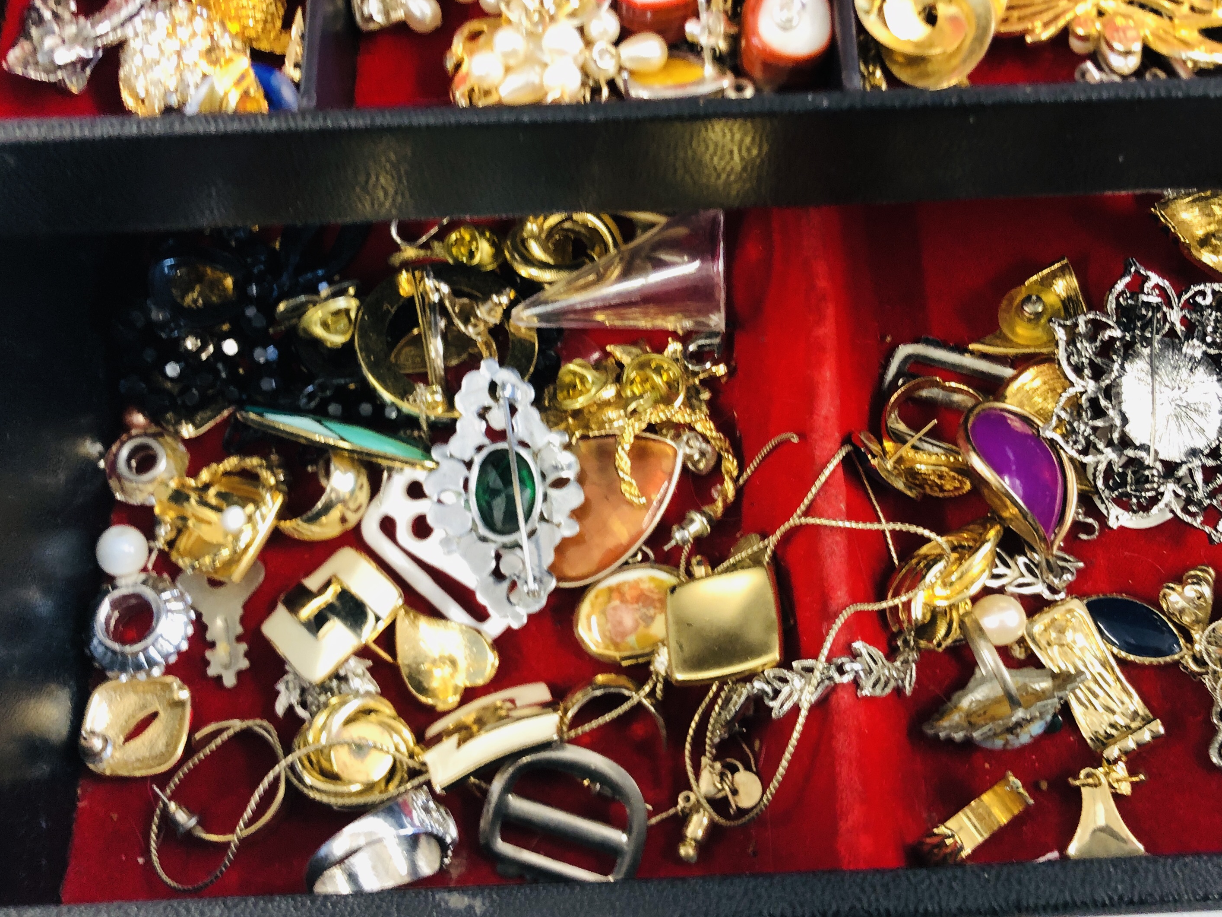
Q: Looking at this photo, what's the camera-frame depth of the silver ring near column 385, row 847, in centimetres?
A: About 26.1 centimetres.
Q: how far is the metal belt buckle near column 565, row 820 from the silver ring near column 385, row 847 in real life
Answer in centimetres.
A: About 3.0 centimetres.
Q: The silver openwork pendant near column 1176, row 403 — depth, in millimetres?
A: About 291 millimetres.
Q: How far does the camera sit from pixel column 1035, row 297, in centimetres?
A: About 30.3 centimetres.
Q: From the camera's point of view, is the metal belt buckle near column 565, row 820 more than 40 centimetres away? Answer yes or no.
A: No.
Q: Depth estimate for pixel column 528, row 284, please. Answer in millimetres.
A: About 308 millimetres.
